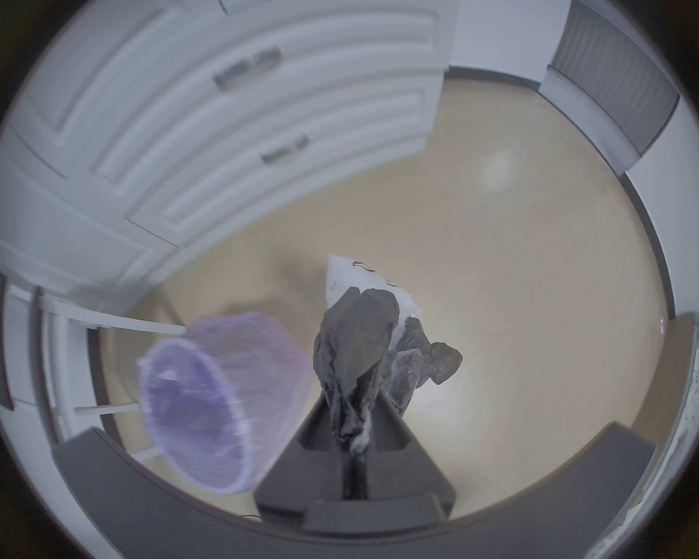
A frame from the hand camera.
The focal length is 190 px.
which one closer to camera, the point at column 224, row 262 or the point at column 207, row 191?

point at column 207, row 191

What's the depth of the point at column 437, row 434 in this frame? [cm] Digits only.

31.9

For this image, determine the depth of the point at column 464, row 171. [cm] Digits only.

48.7

